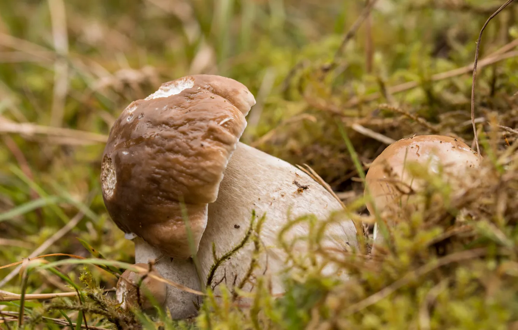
Query: Compute the depth of the white mushroom stem @ (235, 220) in camera coordinates.
Result: 0.236 meters
Query: Compute the depth of the dry grass blade @ (413, 276) in camera coordinates.
Result: 0.170 meters
Query: Compute the depth of the brown mushroom cap @ (172, 158) in camera coordinates.
Result: 0.212 meters
